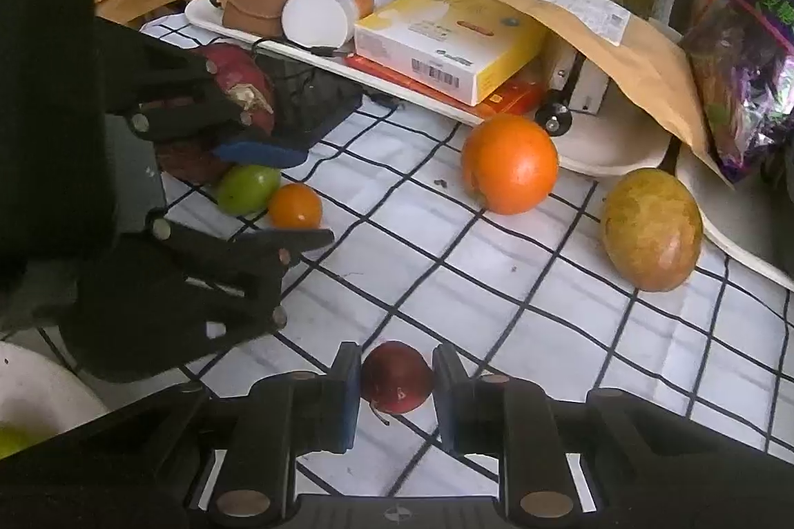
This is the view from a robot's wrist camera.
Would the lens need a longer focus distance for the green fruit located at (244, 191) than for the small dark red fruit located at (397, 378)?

Yes.

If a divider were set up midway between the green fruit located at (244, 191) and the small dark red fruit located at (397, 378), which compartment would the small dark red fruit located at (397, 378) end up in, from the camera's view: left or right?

Right.

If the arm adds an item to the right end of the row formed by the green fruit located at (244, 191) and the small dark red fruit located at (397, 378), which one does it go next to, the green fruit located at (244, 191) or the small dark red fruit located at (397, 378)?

The small dark red fruit.

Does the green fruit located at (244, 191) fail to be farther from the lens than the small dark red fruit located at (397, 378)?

No.

